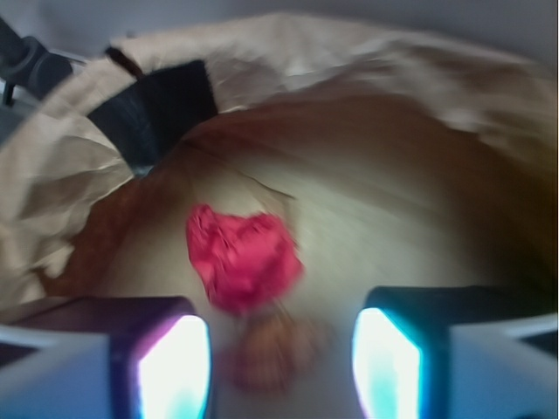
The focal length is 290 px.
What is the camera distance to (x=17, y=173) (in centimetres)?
7.5

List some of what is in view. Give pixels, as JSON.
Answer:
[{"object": "red paper", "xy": [243, 254]}]

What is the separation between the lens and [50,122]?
7.5 centimetres
